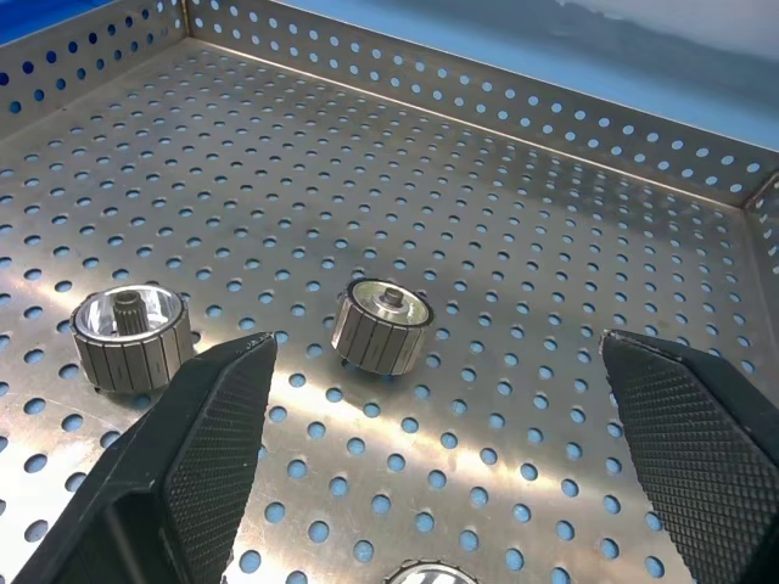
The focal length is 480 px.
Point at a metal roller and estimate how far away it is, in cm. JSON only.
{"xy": [382, 321], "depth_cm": 17.7}
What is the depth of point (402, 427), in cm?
18.8
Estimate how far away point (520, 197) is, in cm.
31.1
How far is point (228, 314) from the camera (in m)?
0.213
